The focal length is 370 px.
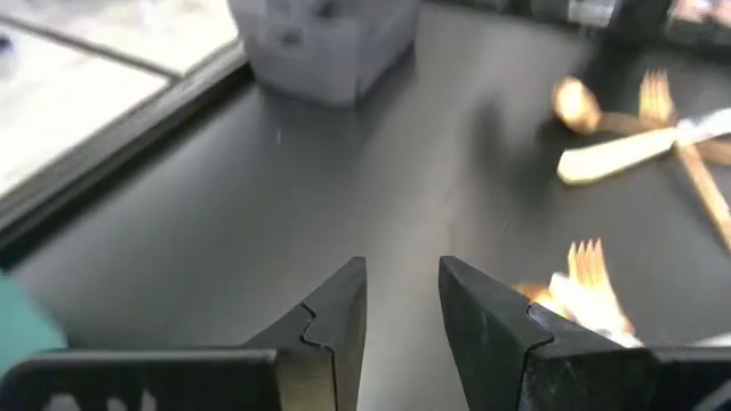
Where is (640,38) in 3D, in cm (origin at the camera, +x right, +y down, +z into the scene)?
(32.3, -20.4, 43.6)

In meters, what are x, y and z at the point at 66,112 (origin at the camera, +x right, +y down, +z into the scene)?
(-1.430, -0.457, 1.731)

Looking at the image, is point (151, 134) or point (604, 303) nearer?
point (604, 303)

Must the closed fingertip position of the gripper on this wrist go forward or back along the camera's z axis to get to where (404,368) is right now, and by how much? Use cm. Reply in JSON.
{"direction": "forward", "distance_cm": 9.9}

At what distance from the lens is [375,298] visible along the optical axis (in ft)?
0.77

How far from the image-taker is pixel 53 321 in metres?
0.23

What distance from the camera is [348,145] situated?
32.8cm

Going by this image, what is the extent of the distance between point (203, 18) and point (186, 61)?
20.95 inches

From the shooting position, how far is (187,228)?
273mm

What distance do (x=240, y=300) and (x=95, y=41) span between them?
8.847ft

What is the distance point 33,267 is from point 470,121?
0.36 m

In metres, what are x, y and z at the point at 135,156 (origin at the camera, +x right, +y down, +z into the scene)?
(-0.203, -0.045, 0.320)

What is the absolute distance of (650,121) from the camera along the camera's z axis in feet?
1.09

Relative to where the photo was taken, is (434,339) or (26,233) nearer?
(434,339)

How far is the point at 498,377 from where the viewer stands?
0.224 ft

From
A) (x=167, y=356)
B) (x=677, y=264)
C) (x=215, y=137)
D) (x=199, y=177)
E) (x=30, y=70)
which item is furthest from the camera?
(x=30, y=70)

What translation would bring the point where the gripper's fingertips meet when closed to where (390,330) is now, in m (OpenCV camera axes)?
(0.003, 0.054, 0.113)

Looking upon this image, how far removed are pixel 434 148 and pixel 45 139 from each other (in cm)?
196.9

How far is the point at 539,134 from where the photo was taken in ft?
1.10

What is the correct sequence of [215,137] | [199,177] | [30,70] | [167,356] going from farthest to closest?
[30,70] → [215,137] → [199,177] → [167,356]

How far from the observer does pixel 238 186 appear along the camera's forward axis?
298 millimetres

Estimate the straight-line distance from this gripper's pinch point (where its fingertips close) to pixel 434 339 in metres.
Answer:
0.13

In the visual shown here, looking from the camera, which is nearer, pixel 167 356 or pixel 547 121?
pixel 167 356

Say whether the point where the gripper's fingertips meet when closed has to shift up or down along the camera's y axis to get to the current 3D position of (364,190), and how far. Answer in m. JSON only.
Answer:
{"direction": "up", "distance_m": 0.034}

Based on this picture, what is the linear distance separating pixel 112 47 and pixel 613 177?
266.3cm

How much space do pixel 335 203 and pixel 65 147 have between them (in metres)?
1.82

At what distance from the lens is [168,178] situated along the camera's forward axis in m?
0.31
